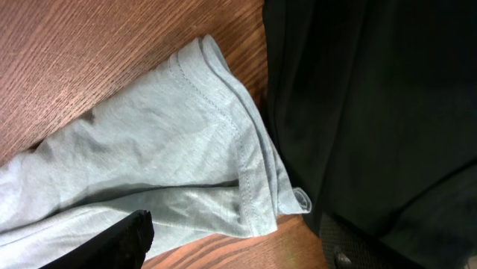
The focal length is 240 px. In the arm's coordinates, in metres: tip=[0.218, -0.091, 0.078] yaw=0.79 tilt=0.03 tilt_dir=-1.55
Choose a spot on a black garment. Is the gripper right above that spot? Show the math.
Black garment: pixel (373, 58)
Spot straight below the gripper: (239, 135)
Gap right in the picture ≈ 0.082 m
Gap up in the picture ≈ 0.051 m
Picture right, in the arm's axes = (cos(yaw), sin(yaw)) = (cos(0.79), sin(0.79)) = (0.704, 0.710)
Picture up, in the arm's axes = (-sin(yaw), cos(yaw)) = (-0.710, 0.704)
Move = gap right × picture right + gap up × picture up = 0.082 × (0.704, 0.710) + 0.051 × (-0.710, 0.704) = (0.022, 0.094) m
Target = tip + move = (0.218, -0.091) + (0.022, 0.094) = (0.240, 0.003) m
Distance to move = √(0.022² + 0.094²) = 0.097 m
Lined up (within 0.02 m)? 0.097 ≥ 0.02, so no
